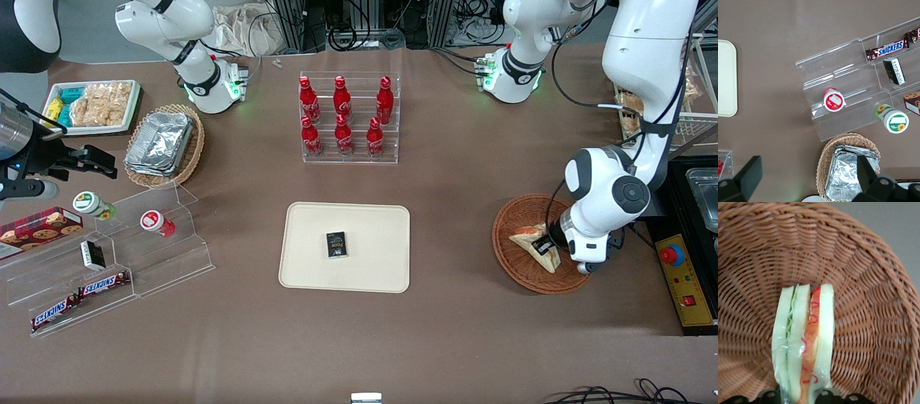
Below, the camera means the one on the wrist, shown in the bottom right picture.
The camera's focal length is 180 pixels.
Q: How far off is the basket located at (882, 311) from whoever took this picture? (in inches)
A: Roughly 7.9 inches
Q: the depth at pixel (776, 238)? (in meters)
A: Roughly 0.192 meters
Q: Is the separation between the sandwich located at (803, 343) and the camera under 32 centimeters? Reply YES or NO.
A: YES
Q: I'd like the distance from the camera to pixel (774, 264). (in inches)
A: Roughly 8.1 inches
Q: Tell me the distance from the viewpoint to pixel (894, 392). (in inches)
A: Roughly 7.6 inches
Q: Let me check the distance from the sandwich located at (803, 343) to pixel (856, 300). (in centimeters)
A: Roughly 10.1 centimeters
